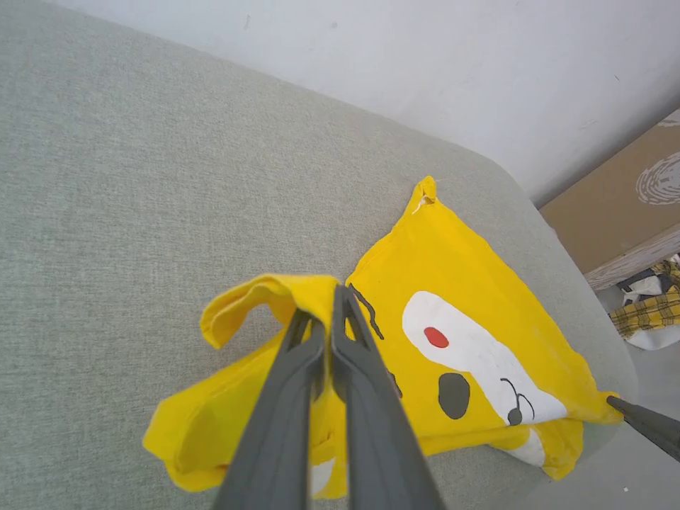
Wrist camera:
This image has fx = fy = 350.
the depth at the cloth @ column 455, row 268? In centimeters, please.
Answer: 35.3 centimeters.
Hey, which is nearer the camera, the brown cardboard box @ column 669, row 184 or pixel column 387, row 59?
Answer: Pixel column 387, row 59.
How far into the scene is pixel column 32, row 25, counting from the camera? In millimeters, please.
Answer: 281 millimeters.
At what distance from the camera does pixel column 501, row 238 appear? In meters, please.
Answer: 0.464 meters.
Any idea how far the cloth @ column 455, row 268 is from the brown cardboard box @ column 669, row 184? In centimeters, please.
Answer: 88.6 centimeters.
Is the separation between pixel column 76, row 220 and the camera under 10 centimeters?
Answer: No.
